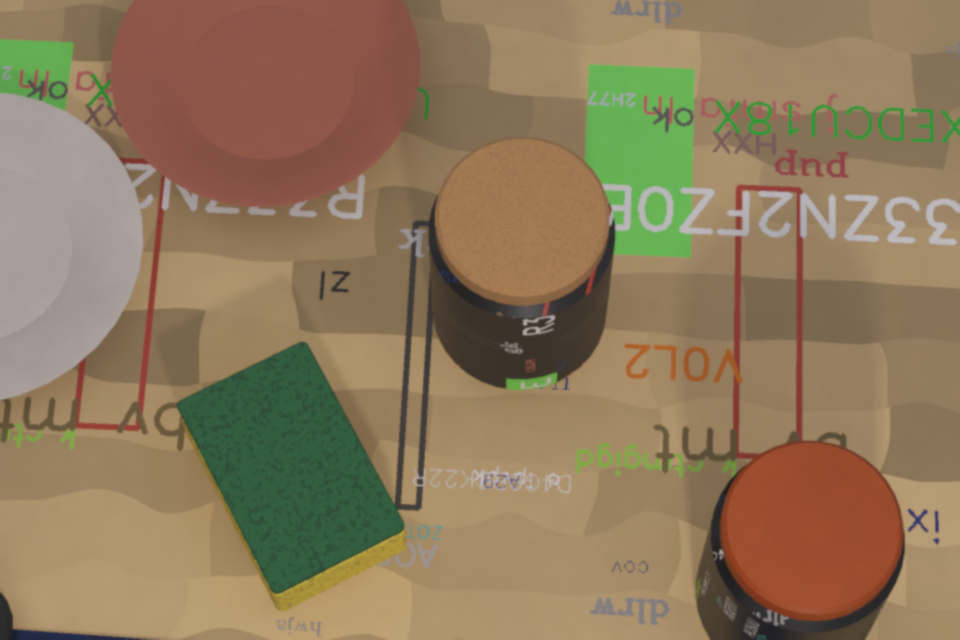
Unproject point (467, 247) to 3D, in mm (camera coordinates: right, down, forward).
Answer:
(-6, -34, 1177)

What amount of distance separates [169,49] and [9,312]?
167mm

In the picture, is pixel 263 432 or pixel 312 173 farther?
pixel 312 173

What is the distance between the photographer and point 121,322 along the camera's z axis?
129.6 centimetres

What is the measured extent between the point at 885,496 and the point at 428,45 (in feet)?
1.241

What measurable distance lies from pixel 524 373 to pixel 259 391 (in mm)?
131

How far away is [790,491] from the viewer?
113.7cm

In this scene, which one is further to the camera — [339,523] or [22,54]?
[22,54]

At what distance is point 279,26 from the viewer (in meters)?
1.355

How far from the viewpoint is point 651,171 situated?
52.23 inches

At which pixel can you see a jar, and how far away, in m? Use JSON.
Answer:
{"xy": [520, 262], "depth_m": 1.174}

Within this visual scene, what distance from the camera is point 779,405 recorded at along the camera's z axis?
1.278 metres

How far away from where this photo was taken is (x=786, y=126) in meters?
1.336

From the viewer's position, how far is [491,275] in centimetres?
117.1

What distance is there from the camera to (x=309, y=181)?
1.307m

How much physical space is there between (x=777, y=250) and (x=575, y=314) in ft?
0.514

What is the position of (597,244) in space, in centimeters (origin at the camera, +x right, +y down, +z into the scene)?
(5.5, -3.5, 117.7)

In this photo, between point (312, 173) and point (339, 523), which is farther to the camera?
point (312, 173)
